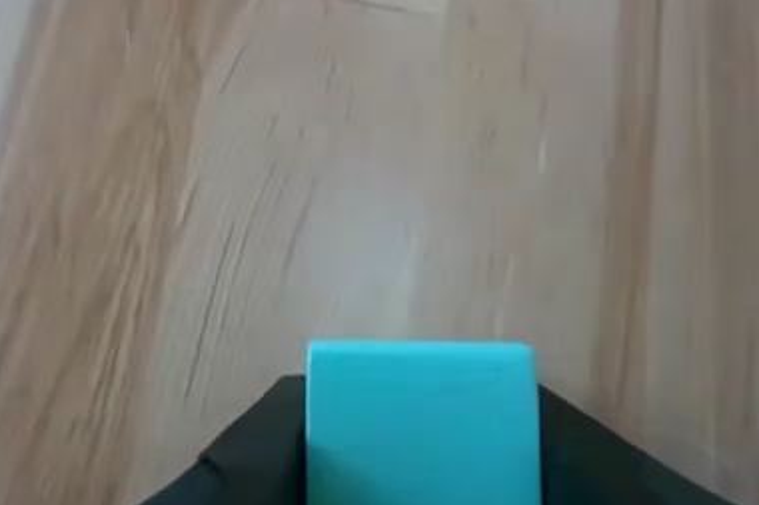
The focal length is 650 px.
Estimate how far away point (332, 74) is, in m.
0.121
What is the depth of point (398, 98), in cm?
12.1
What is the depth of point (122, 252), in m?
0.113
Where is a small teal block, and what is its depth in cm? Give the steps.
Position in the image: (426, 500)
Endpoints: (306, 456), (538, 456)
Size in the image = 538 - 306 = 232 px
True size ≈ 3.0 cm
Distance from the camera = focal length * true size / size in the image = 650 * 3.0 / 232 = 8.4 cm
